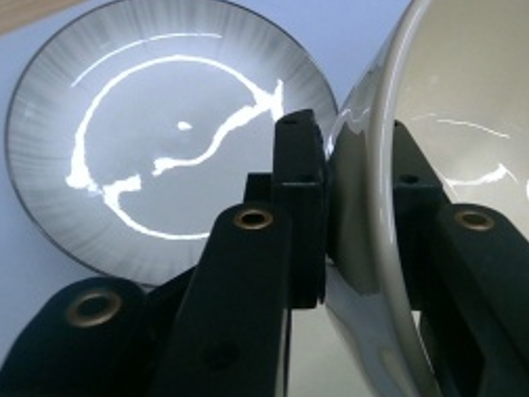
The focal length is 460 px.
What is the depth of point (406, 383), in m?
0.076
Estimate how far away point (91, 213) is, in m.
0.247
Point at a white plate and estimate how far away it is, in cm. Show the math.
Pixel: (143, 131)
Opposite edges: (42, 228), (259, 15)
Size in the image = √((259 - 42)² + (228 - 15)²) = 304 px
Physical size ≈ 17.7 cm
Depth = focal length × physical size / size in the image = 460 × 17.7 / 304 = 26.8 cm
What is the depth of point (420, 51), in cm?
14.1
